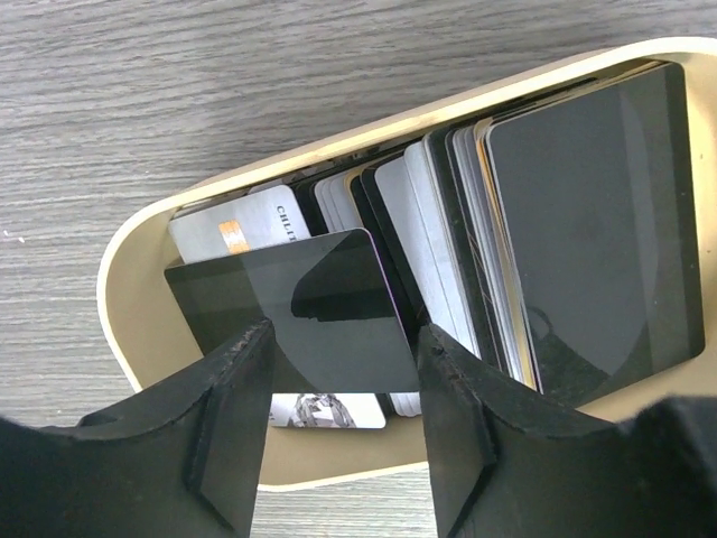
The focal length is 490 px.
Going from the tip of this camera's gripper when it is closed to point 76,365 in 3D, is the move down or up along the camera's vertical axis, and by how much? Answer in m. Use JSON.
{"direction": "down", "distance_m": 0.023}

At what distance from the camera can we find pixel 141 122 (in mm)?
164

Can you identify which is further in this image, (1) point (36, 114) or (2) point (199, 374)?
(1) point (36, 114)

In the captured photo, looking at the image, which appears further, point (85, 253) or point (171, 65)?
point (85, 253)

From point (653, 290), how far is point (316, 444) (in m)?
0.116

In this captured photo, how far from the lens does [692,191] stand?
129 mm

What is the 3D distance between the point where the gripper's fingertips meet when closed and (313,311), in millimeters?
11

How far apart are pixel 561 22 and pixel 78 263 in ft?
0.617

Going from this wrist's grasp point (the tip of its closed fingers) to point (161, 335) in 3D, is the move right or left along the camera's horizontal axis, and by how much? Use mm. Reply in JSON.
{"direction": "left", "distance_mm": 62}

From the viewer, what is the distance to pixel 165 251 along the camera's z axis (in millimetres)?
161

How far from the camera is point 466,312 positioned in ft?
0.465

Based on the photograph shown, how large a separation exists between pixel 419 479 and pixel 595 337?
4.29 inches

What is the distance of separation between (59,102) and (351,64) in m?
0.102

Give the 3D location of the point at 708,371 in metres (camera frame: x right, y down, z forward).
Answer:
(0.099, 0.029, 0.137)

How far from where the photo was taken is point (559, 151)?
11.8 cm

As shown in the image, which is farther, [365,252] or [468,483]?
[365,252]

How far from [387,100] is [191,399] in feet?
0.358

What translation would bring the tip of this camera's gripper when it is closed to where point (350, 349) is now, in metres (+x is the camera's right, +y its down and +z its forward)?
(0.002, 0.007, 0.004)

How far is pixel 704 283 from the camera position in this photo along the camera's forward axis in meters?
0.147

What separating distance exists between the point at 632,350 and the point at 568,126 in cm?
6.8

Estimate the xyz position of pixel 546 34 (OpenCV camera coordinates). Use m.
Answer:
(0.054, -0.068, 0.140)

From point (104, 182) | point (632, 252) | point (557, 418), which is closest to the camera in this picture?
point (557, 418)

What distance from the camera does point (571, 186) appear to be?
121 millimetres

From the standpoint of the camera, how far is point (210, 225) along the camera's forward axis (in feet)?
0.493

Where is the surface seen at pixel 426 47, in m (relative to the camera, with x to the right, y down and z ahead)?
(0.020, -0.066, 0.145)

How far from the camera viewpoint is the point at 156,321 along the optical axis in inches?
6.34

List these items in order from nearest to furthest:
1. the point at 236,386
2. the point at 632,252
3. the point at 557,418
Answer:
the point at 557,418 → the point at 236,386 → the point at 632,252
